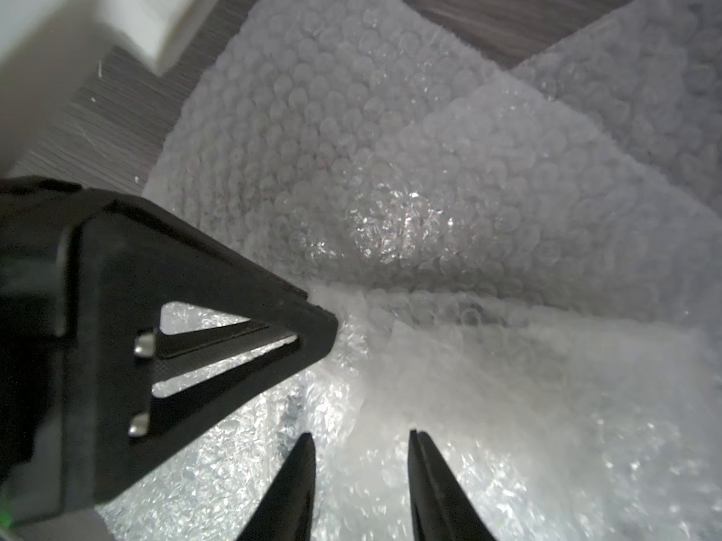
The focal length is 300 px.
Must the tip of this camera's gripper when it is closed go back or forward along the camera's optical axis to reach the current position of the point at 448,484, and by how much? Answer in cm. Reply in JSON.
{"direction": "back", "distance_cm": 2.4}

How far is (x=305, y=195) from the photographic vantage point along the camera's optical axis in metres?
0.148

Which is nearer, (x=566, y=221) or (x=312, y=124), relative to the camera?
(x=566, y=221)

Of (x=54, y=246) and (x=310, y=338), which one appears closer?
(x=54, y=246)

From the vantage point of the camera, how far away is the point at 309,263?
152 millimetres

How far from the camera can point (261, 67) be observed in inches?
5.86

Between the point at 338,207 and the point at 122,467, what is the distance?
4.32 inches

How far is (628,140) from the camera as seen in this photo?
113 mm

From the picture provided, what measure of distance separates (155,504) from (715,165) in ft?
1.016

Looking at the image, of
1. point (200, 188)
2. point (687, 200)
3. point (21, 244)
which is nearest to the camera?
point (21, 244)

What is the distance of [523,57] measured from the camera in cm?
12.4

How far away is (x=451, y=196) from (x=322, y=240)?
2.46 inches

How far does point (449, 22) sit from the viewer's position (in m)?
0.132

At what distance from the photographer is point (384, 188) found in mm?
138

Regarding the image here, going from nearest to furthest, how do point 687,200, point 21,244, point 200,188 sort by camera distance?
point 21,244 < point 687,200 < point 200,188

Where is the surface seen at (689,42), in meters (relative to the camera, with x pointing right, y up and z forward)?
(0.123, 0.079, 0.108)

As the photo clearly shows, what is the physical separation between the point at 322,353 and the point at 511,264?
3.38 inches

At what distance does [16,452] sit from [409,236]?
0.127m

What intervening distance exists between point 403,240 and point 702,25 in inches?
5.23

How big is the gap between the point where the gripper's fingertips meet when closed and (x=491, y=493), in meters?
0.076

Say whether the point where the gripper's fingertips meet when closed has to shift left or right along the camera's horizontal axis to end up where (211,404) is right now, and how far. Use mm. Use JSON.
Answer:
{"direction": "left", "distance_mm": 49}

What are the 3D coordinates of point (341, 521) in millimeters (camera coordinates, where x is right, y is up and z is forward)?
(-9, -116, 151)

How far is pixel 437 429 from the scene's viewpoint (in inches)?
5.36

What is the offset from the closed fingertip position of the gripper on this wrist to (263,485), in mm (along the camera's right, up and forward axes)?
(-57, -56, 69)

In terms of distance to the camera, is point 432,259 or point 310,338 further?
point 432,259

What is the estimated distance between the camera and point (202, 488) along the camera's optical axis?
17.2cm

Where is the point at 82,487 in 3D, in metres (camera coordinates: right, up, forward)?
(-0.062, -0.045, 0.070)
